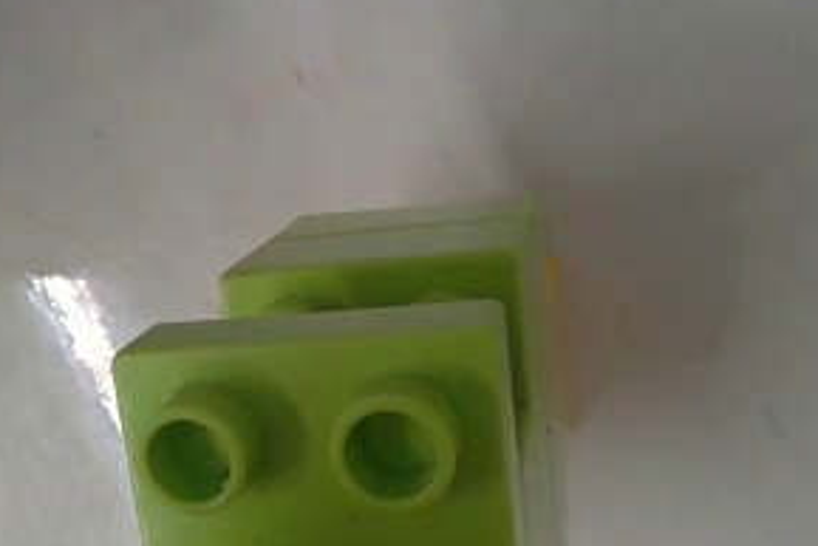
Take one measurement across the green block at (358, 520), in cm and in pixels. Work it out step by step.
Physical size ≈ 3.1 cm
Edge pixels: (145, 538), (517, 508)
Apparent size = √((517 − 145)² + (538 − 508)²) = 373 px
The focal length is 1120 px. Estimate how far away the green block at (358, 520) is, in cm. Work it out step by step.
Depth = focal length × physical size / apparent size = 1120 × 3.1 / 373 = 9.3 cm
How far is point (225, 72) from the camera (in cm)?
19.0
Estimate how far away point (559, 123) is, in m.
0.18
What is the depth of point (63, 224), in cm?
20.6
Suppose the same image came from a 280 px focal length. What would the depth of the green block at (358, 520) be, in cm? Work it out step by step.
Depth = focal length × physical size / apparent size = 280 × 3.1 / 373 = 2.3 cm
